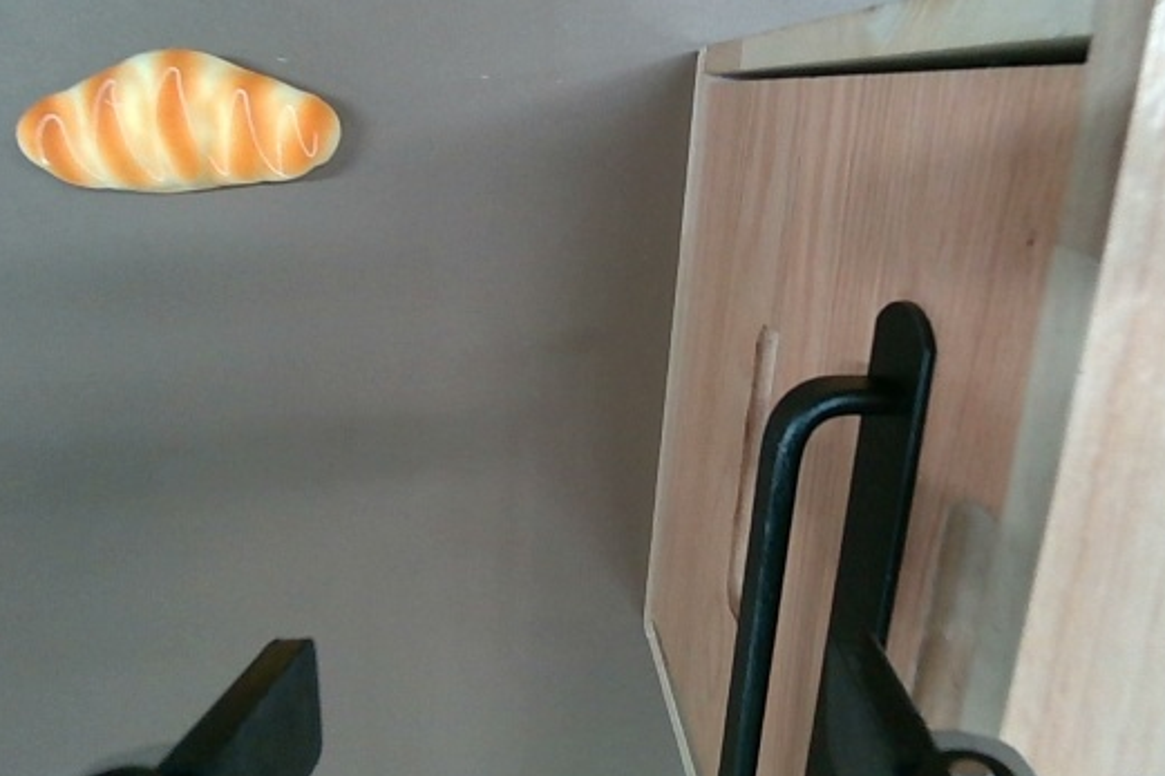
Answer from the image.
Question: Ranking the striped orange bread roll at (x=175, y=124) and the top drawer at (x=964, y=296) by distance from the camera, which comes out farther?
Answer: The striped orange bread roll.

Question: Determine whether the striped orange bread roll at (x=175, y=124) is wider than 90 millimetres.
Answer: No.

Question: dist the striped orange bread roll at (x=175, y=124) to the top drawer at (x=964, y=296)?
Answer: 345 millimetres.

